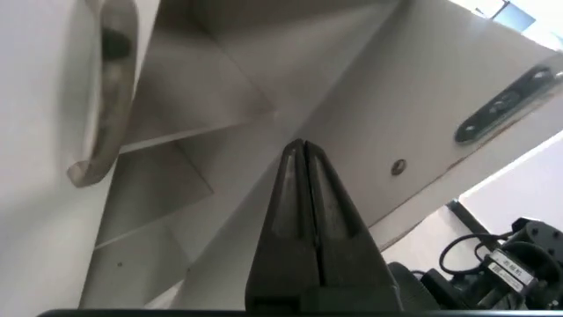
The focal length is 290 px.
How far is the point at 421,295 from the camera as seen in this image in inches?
12.49

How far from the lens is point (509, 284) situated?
310 millimetres

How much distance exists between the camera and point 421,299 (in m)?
0.312

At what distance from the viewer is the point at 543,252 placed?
30.9 cm

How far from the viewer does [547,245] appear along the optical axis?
313mm
